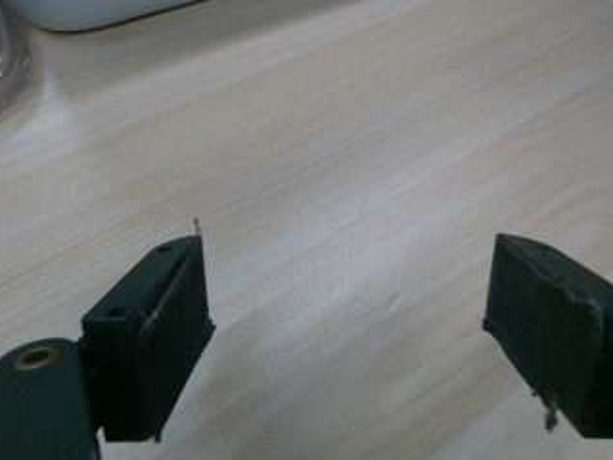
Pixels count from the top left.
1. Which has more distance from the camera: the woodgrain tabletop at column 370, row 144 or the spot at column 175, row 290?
the woodgrain tabletop at column 370, row 144
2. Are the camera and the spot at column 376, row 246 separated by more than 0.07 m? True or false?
true
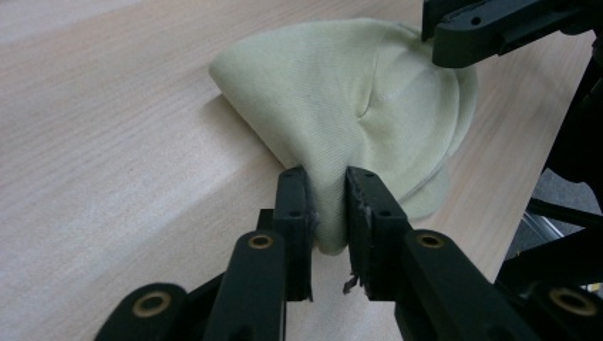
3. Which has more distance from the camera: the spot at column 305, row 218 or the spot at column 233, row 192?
the spot at column 233, row 192
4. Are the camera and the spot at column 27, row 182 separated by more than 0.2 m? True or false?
false
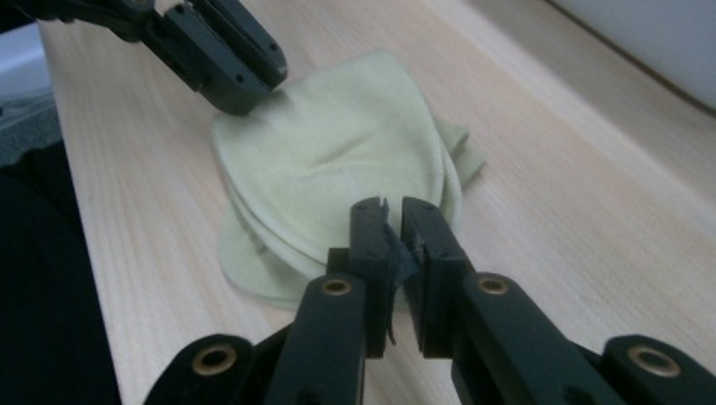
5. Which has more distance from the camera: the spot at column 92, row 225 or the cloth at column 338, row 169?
the spot at column 92, row 225
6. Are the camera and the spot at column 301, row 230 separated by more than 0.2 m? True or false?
false
